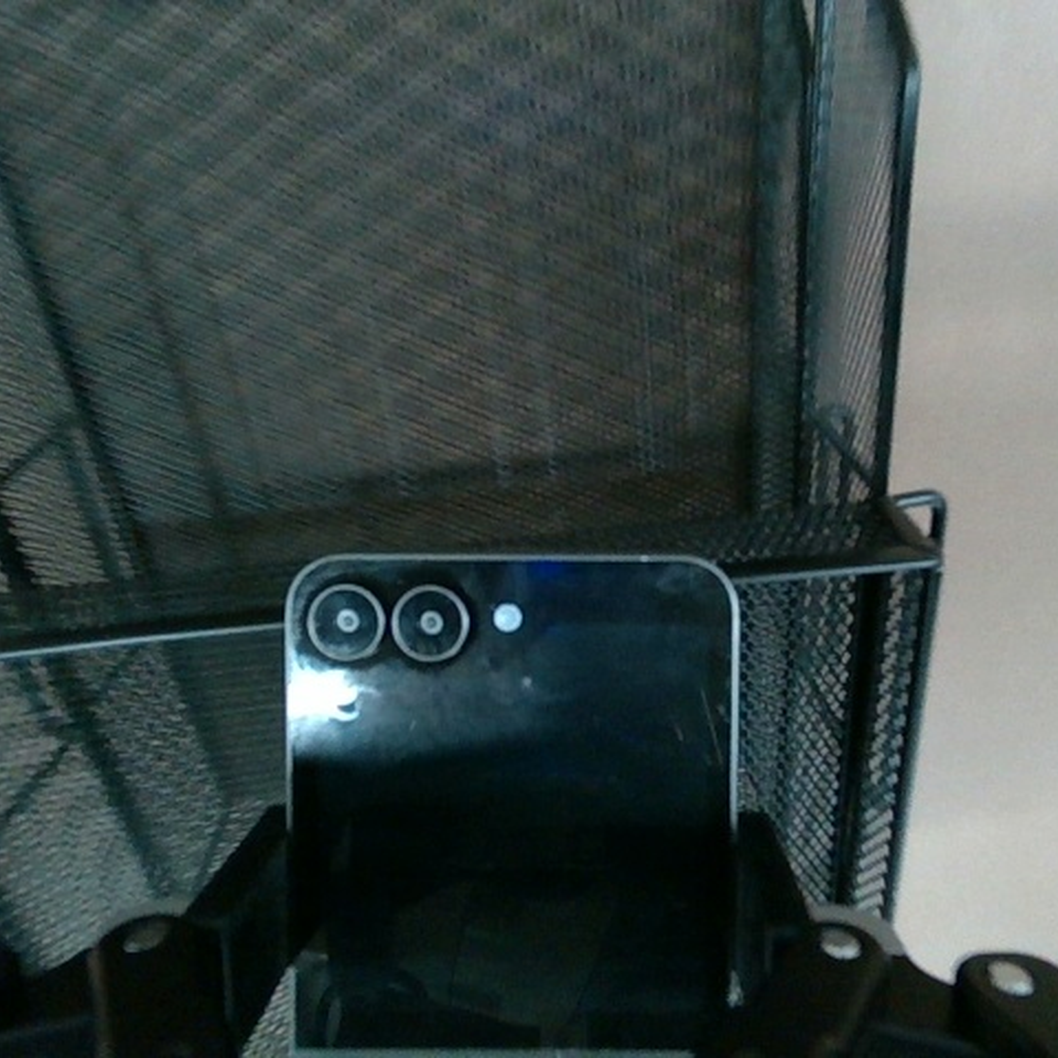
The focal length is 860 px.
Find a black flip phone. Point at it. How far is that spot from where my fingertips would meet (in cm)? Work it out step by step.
Where the fingertips would meet: pixel (524, 843), depth ≈ 16.4 cm
Black flip phone: pixel (512, 796), depth ≈ 14.6 cm
Forward = object depth − fingertip depth = 14.6 − 16.4 = -1.8 cm
Right of the fingertips ≈ -0.1 cm
Down from the fingertips ≈ -1.4 cm
Total distance = √(forward² + right² + down²) = √((-1.8)² + (-0.1)² + (-1.4)²) = 2.3 cm
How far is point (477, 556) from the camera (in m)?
0.145
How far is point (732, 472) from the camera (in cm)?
32.2
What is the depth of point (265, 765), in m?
0.372
